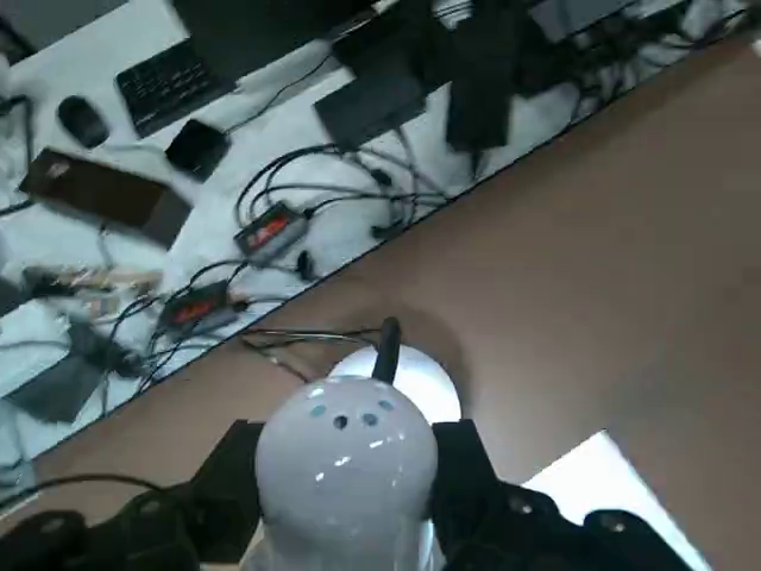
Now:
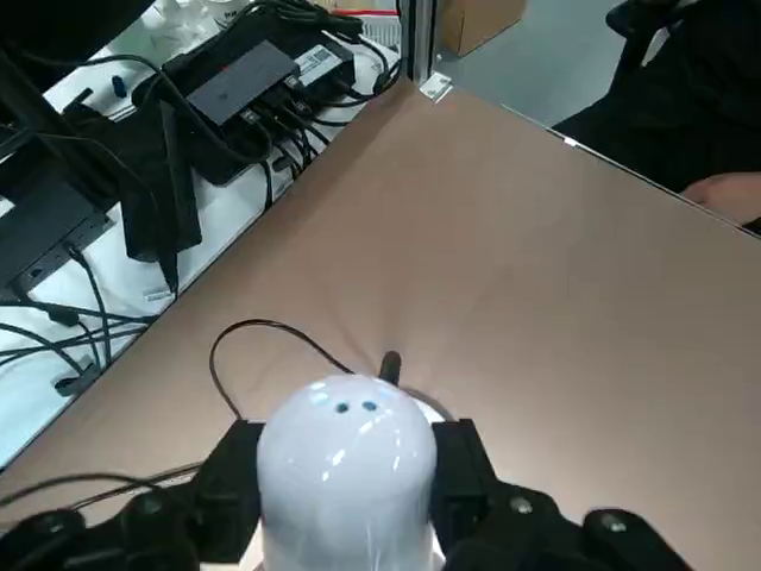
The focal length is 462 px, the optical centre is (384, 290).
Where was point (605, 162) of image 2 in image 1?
out of view
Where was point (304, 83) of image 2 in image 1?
[641, 16]
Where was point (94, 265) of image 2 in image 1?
[409, 141]
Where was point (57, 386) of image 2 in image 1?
[373, 228]
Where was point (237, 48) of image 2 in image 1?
out of view
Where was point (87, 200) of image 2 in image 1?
[419, 83]
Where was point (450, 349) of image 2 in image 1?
[712, 303]
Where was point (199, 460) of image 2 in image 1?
[471, 321]
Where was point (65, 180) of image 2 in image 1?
[403, 62]
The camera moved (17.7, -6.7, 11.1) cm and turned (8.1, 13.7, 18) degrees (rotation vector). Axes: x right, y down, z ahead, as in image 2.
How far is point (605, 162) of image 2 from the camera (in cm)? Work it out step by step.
Same point in image 1: out of view, so can't triangulate
Depth by eye: about 60.1 cm
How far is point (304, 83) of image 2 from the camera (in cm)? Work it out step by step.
Same point in image 1: (641, 16)
Lens distortion: small
Without the rotation = (641, 16) rotated by (-8.1, -13.7, -18) degrees = (429, 74)
Shift in x = 429 - 304 = 125 px
Pixels from centre = 429 - 384 = 45 px
Depth = (focal length * move right - pixels from centre * move ahead) / shift = (462 * 17.7 - 45 * 11.1) / 125 = (8177.4 - 499.5) / 125 = 7677.9 / 125 = 61.4 cm
